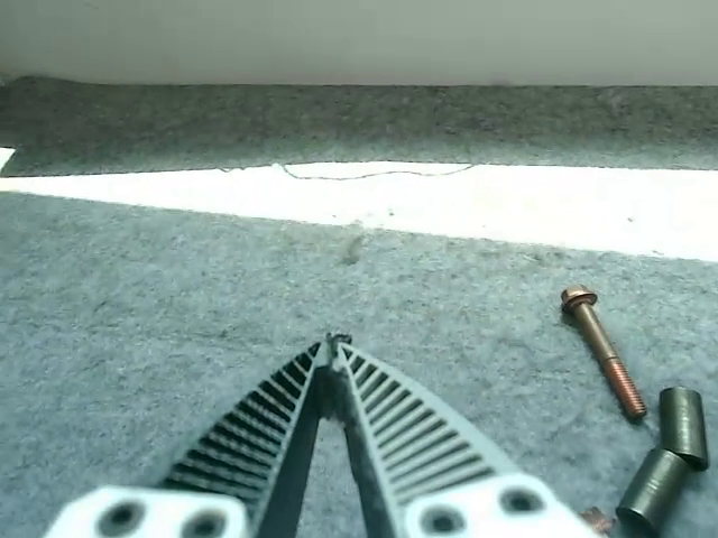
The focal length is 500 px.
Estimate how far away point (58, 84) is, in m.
0.524
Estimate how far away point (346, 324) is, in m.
0.295
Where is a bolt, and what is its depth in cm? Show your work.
Location: (579, 299)
Endpoints: (569, 286), (645, 412)
Apparent size = sqrt((645 - 569)**2 + (412 - 286)**2) = 147 px
Physical size ~ 7.4 cm
Depth = focal length * physical size / apparent size = 500 * 7.4 / 147 = 25.2 cm
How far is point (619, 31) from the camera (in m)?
0.416
